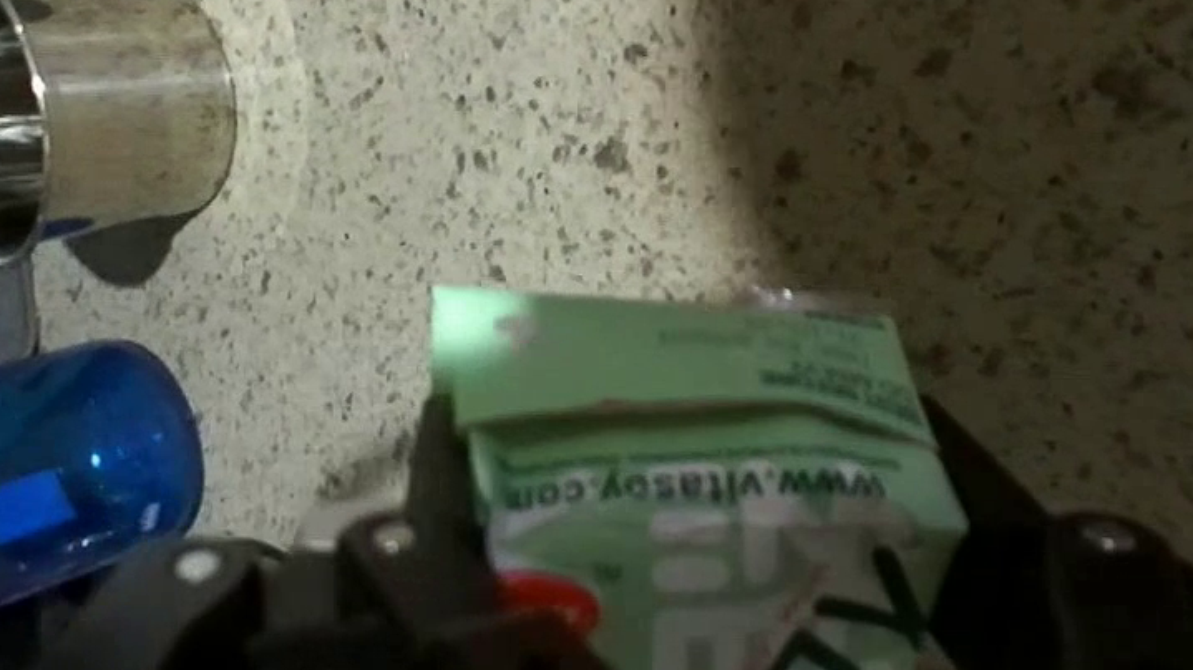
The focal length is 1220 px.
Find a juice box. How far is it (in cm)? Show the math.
Pixel: (697, 516)
Edge pixels: (473, 505), (965, 535)
Apparent size = √((965 - 473)² + (535 - 505)²) = 493 px
Physical size ≈ 5.6 cm
Distance = focal length · physical size / apparent size = 1220 · 5.6 / 493 = 13.9 cm
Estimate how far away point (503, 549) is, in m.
0.134
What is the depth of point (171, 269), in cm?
46.3
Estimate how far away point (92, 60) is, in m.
0.385
